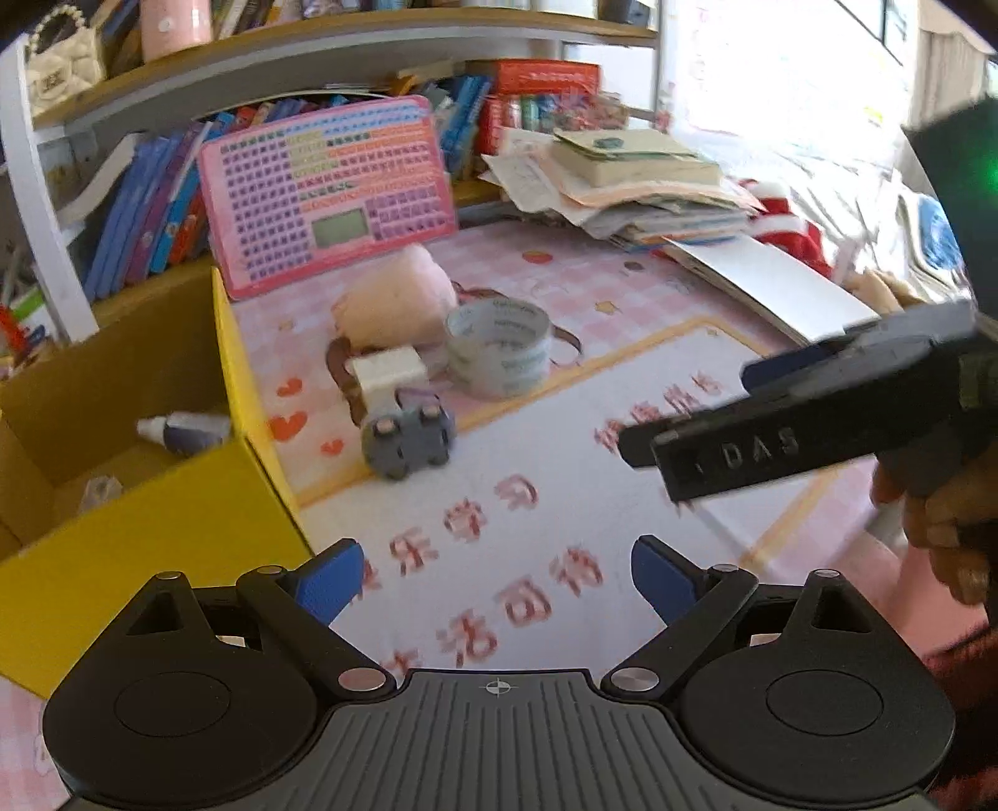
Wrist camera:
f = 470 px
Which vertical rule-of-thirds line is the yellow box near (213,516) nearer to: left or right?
left
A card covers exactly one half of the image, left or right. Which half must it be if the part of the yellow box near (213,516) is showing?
right
